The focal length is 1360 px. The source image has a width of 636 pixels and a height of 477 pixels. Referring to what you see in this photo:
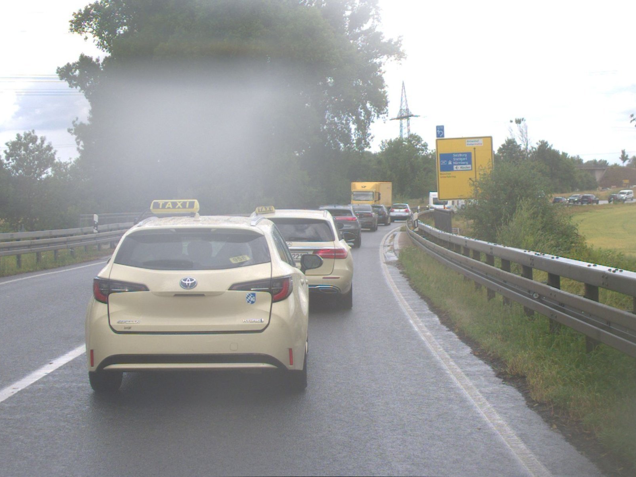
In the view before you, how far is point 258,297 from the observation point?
1007cm

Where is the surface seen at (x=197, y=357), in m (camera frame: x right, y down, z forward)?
(-0.89, 0.87, 10.12)

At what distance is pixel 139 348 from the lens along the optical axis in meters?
10.2

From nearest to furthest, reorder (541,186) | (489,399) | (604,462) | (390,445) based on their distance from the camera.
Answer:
(604,462) → (390,445) → (489,399) → (541,186)

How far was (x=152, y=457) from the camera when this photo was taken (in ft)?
27.6

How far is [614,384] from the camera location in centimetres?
1065

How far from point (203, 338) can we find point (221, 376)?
31 cm

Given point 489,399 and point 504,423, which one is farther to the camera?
point 489,399

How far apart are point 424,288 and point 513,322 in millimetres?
9027

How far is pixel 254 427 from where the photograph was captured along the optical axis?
9.79m

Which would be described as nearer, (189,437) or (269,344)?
(189,437)

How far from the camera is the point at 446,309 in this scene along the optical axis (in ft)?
65.6

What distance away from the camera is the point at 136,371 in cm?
1013

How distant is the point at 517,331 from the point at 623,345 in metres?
5.23

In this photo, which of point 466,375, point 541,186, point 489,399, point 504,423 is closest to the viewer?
point 504,423

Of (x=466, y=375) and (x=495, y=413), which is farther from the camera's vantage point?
(x=466, y=375)

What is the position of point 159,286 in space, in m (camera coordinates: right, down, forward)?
(-1.19, 0.36, 10.19)

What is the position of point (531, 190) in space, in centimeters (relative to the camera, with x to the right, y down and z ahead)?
(596, -133, 3806)

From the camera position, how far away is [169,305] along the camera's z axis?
1016 centimetres

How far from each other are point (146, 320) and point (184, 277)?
1.38 feet

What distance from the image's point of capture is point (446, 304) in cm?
2040

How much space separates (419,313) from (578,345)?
6.23 metres

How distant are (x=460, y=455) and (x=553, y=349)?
13.8ft
